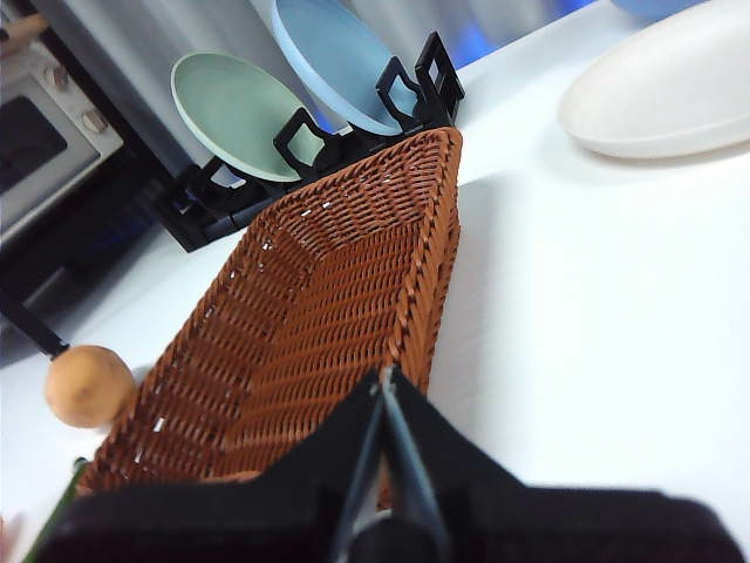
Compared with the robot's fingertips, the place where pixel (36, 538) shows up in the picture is lower.
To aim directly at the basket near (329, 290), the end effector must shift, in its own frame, down.
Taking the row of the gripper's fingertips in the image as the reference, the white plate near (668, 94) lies above it.
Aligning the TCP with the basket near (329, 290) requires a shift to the left.
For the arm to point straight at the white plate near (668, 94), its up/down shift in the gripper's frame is 5.9 cm up.
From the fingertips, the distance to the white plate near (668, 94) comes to 35.7 cm.
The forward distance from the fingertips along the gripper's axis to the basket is 26.2 cm.
